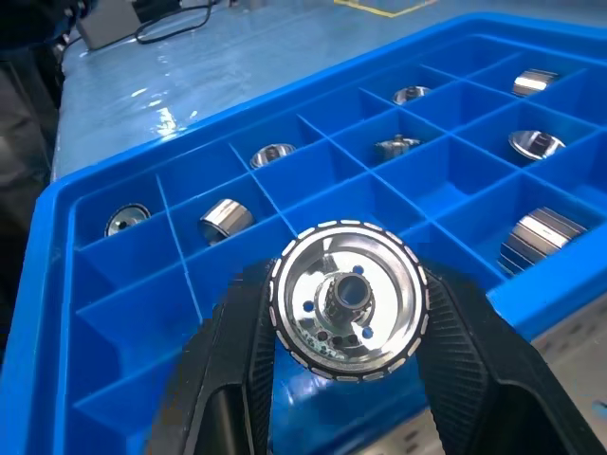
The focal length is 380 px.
Operator: Estimate how far the metal roller at (x=348, y=299) lies from the spot at (x=79, y=222) in the physical scene.
Robot: 8.1 inches
Operator: Estimate how far the spot at (x=110, y=111) lies from the spot at (x=58, y=170) in the physical scene.
Robot: 5.8 inches
Operator: Estimate how far the spot at (x=383, y=75) lies from the spot at (x=220, y=140) in the physical scene.
Robot: 5.3 inches
Operator: Estimate how far the spot at (x=215, y=228) lies from the spot at (x=46, y=287) in the physical scene.
Robot: 3.2 inches
Operator: I want to know how far the metal roller at (x=348, y=299) is from the camera.
Robot: It's about 3.1 inches away.
Operator: From the camera's viewpoint, is the spot at (x=215, y=228) closer in than the spot at (x=220, y=140)? Answer yes or no.
Robot: Yes.
Operator: Relative to the camera, is the spot at (x=110, y=111) farther off than the spot at (x=79, y=222)? Answer yes or no.
Robot: Yes.
